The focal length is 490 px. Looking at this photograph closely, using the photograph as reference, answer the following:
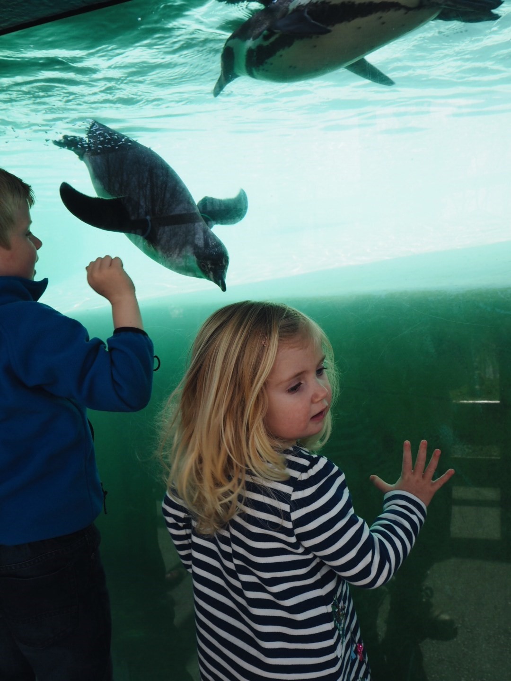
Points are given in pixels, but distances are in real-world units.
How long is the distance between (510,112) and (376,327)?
2.24 feet

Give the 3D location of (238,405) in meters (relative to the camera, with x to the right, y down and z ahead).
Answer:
(-0.03, 0.12, 0.88)

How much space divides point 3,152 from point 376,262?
1.46 meters

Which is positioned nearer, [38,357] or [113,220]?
[38,357]

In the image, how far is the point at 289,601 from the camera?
0.80m

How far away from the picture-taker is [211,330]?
0.94 metres

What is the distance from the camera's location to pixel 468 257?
1.43 metres

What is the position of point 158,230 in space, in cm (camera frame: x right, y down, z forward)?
(-30, -34, 150)

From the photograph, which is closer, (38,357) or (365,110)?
(38,357)

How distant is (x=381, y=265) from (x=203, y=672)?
1.17m

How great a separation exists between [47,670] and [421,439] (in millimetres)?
1080

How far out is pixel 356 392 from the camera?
1.52 metres

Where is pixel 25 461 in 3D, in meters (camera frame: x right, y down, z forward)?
(-0.46, 0.24, 0.98)

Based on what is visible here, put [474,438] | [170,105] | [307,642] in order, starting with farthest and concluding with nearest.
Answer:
[170,105]
[474,438]
[307,642]

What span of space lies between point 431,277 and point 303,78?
0.69 m

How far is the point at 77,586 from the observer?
3.44 ft

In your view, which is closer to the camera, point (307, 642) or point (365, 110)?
point (307, 642)

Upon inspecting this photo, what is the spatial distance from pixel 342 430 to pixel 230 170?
35.0 inches

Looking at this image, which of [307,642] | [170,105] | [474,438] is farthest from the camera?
[170,105]

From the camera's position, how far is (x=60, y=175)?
1.74m

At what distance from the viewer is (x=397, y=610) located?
4.62ft

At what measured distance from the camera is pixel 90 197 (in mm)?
1463

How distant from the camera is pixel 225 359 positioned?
2.94ft
